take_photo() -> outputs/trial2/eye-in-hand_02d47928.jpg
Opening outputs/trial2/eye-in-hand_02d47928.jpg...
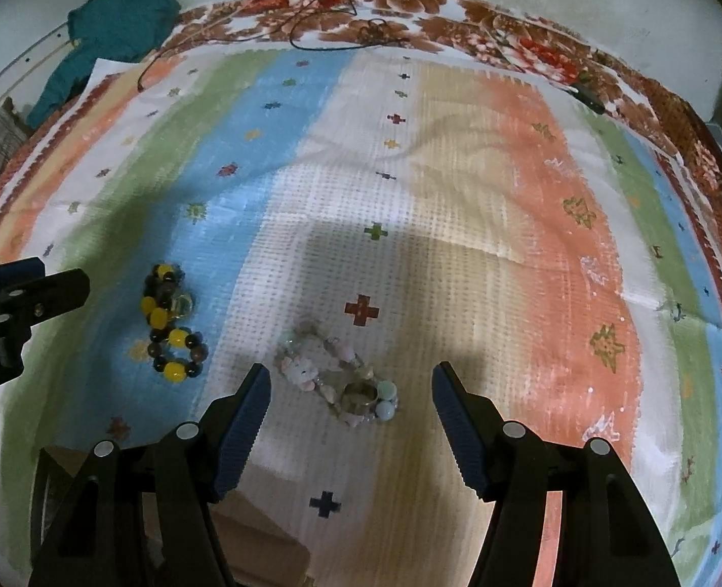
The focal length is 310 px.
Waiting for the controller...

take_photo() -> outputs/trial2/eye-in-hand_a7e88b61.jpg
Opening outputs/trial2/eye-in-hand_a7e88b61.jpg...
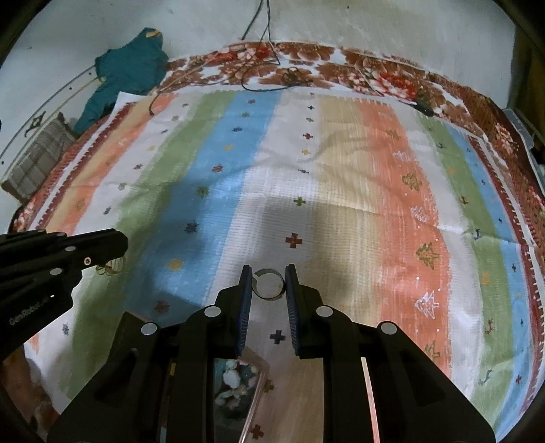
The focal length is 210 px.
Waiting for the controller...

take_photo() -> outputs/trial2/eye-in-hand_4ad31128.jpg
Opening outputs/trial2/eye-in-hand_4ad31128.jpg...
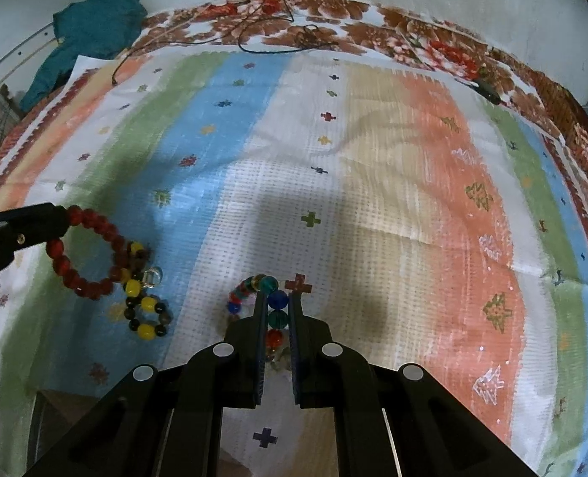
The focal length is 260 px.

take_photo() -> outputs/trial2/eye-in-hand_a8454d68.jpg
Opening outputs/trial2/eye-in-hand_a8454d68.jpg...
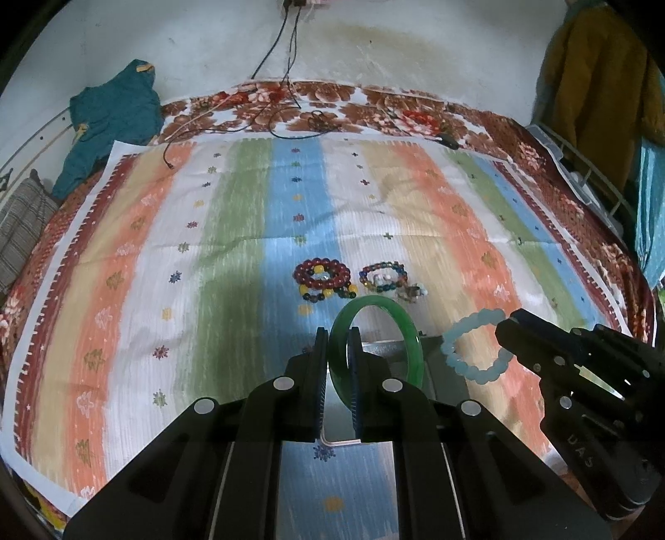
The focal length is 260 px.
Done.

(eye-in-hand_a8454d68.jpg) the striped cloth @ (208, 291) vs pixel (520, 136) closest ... The striped cloth @ (208, 291)
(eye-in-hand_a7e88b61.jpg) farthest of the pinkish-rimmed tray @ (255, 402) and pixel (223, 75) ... Pixel (223, 75)
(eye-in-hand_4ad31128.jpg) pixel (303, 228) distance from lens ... 0.215 meters
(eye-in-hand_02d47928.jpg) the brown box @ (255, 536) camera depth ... 0.126 meters
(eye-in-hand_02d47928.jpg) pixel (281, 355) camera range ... 0.174 meters
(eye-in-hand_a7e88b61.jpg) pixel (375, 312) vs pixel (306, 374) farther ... Pixel (375, 312)
